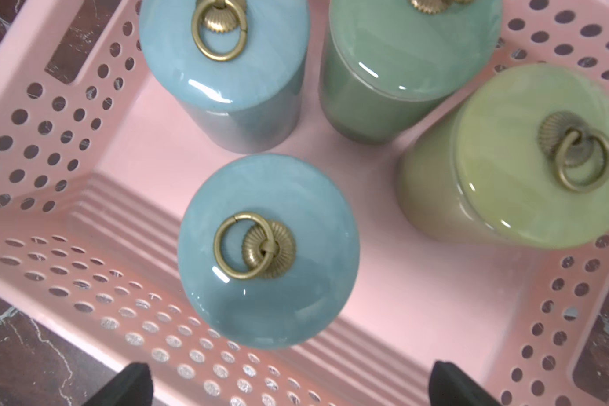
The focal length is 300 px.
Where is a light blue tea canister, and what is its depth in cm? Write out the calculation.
Pixel: (224, 6)
Edges: (142, 50), (306, 50)
Size in the image = 306 − 142 = 164 px
Real size ≈ 7.5 cm
Depth = focal length × real size ÷ size in the image = 300 × 7.5 ÷ 164 = 13.7 cm
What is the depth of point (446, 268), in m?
0.21
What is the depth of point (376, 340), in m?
0.21
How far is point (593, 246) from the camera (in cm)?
17.9
